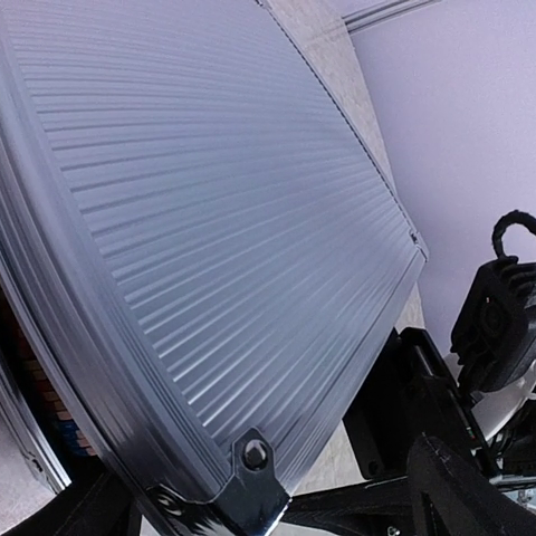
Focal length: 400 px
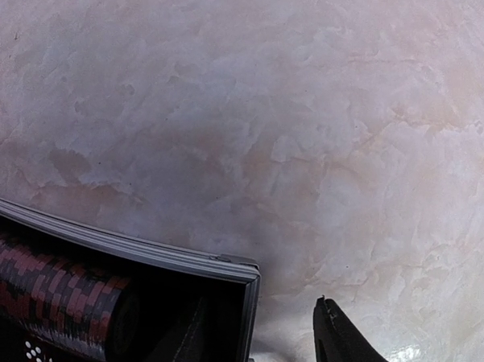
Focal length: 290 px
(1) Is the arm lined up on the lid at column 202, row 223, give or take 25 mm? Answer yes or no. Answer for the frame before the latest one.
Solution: No
